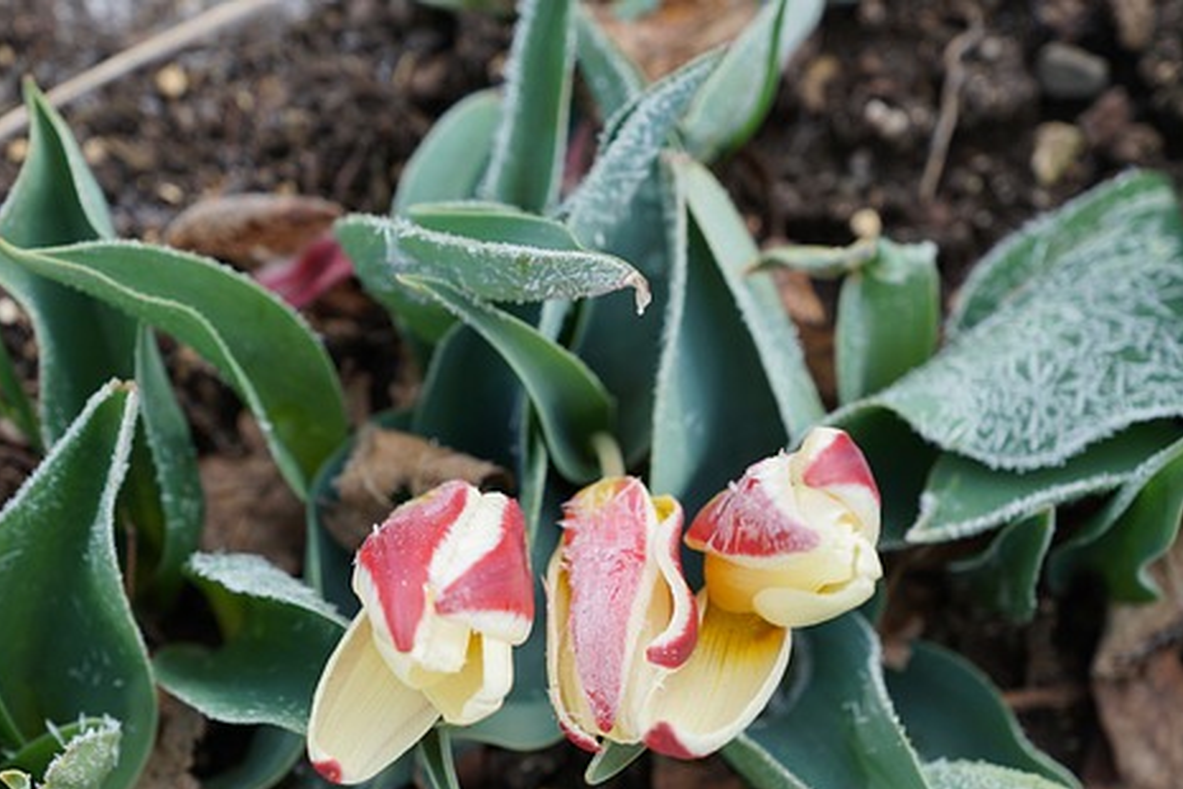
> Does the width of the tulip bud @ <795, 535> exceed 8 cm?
No.
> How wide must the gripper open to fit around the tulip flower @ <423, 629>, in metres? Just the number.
0.033
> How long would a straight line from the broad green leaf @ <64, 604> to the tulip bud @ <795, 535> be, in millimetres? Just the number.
162
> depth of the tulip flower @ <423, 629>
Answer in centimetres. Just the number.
48.8
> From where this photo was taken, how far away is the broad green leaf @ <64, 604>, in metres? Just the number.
0.574
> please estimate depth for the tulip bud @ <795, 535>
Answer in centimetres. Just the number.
50.4
